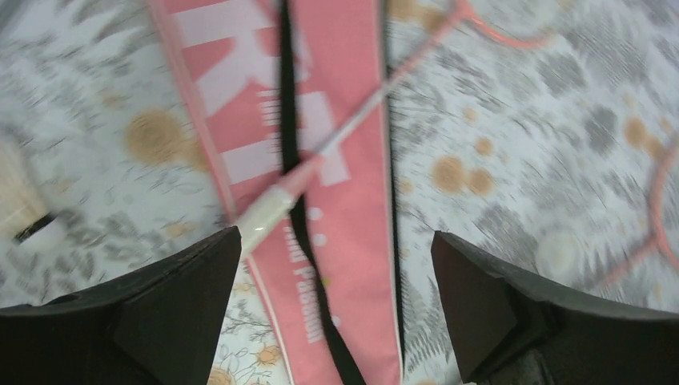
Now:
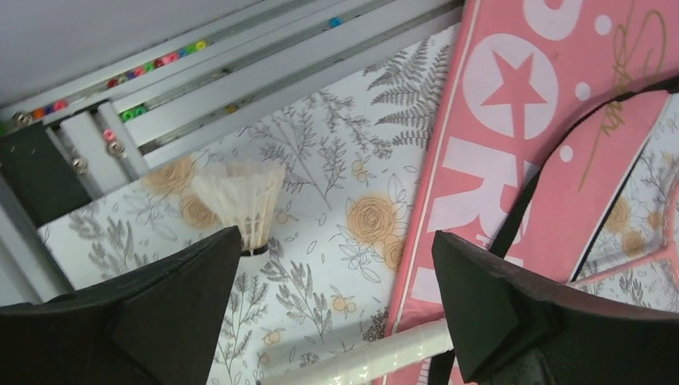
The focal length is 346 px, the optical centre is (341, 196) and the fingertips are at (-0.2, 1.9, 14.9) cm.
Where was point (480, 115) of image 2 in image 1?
out of view
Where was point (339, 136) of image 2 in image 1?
[63, 77]
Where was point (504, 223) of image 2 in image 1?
[281, 67]
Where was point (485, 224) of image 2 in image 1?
[261, 79]
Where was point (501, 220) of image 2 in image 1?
[274, 65]
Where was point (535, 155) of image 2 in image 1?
out of view
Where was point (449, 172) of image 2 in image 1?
[194, 49]
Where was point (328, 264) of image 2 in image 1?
[139, 201]
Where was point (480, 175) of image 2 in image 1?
[226, 35]
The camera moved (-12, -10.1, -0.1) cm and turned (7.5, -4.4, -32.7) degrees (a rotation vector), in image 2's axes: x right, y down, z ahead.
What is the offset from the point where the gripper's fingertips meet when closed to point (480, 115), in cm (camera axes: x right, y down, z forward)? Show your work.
Same point in image 1: out of view, so can't triangulate
Depth ≈ 30.0 cm
Right of the camera = (x − centre x) × depth ÷ focal length = (480 − 341) × 30.0 ÷ 346 = 12.1 cm
Down from the camera = (y − centre y) × depth ÷ focal length = (115 − 196) × 30.0 ÷ 346 = -7.0 cm
Offset = (right, down, depth) − fingertips = (12.1, -7.0, 30.0) − (-0.2, 1.9, 14.9) = (12.3, -8.9, 15.1) cm
Between the fingers? no
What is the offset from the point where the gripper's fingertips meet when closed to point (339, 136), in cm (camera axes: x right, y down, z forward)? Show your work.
Same point in image 1: (63, 77)
Lens distortion: small
Corrected for the turn = (63, 77) rotated by (-7.5, 4.4, 32.7) degrees = (201, 18)
Disparity in x = 201 − 339 = -138 px
Pixels from centre = 201 − 341 = -140 px
Depth = (focal length × move right − pixels from centre × move ahead) ÷ disparity = (346 × (-12) − (-140) × (-0.1)) ÷ (-138) = (-4152 − 14) ÷ (-138) = -4166 ÷ (-138) = 30.2 cm
Right of the camera = (x − centre x) × depth ÷ focal length = (339 − 341) × 30.2 ÷ 346 = -0.2 cm
Down from the camera = (y − centre y) × depth ÷ focal length = (136 − 196) × 30.2 ÷ 346 = -5.2 cm
Offset = (right, down, depth) − fingertips = (-0.2, -5.2, 30.2) − (-0.2, 1.9, 14.9) = (0.0, -7.1, 15.3) cm
Between the fingers? no
